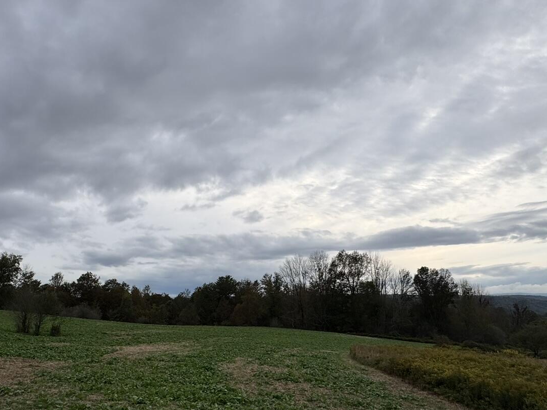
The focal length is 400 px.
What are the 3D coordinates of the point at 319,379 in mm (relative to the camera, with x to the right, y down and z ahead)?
(1894, 7836, 17330)

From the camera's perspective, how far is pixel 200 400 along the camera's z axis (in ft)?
37.7

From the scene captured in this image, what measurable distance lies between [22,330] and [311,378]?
2493 centimetres

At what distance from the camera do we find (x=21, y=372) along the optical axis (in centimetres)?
1355

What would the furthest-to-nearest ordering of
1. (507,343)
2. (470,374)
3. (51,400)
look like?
1. (507,343)
2. (470,374)
3. (51,400)

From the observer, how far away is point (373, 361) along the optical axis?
81.5 feet

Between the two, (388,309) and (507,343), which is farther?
(388,309)

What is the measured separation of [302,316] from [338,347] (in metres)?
41.5

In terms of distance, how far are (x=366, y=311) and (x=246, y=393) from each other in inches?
2458

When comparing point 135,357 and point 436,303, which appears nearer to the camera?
point 135,357

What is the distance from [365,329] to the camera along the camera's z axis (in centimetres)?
7074

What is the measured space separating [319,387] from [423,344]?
141ft

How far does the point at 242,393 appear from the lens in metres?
13.2

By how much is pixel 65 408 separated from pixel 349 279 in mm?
73134

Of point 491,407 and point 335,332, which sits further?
point 335,332

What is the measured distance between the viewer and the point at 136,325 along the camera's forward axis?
180ft

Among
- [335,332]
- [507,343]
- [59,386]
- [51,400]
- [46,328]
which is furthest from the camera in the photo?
[335,332]

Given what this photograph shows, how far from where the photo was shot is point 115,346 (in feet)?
86.5

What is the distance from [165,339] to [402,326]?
50.5m

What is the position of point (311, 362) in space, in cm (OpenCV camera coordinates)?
(211, 957, 2344)

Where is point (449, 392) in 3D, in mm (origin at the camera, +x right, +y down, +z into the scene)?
(6706, 7423, 15681)

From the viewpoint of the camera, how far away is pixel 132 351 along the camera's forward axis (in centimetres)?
2402

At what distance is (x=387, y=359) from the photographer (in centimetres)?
2371
